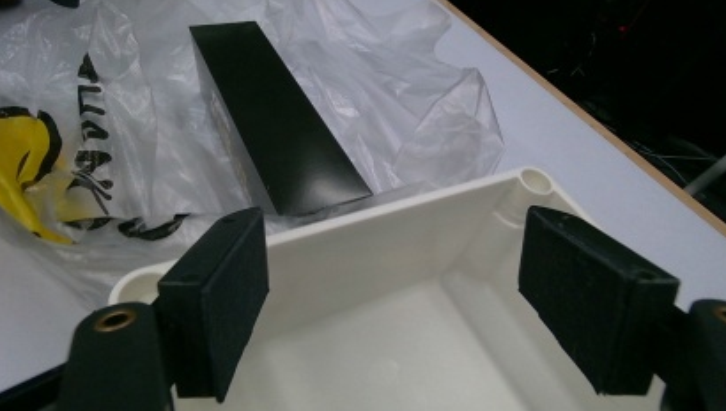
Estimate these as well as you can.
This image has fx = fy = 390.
<question>How far back from the lens is the spot at pixel <245, 179>?</question>
<answer>approx. 0.217m</answer>
<question>I'm trying to figure out if the spot at pixel <553, 310> or the spot at pixel <425, 66> is closer to the camera. Which?</question>
<answer>the spot at pixel <553, 310></answer>
<question>Depth estimate for the spot at pixel <461, 48>, please.</question>
<answer>approx. 0.454m</answer>
<question>Find the depth of the spot at pixel <339, 255>.</question>
<answer>approx. 0.165m</answer>
<question>Please report the distance between the lens and the spot at pixel <381, 68>.</question>
<answer>approx. 0.312m</answer>
<question>camera to the spot at pixel <427, 38> distance pls</question>
<answer>approx. 0.317m</answer>
<question>How far would I have to move to get from the spot at pixel <461, 48> to the spot at pixel <425, 66> in a straight line?</question>
<answer>approx. 0.185m</answer>
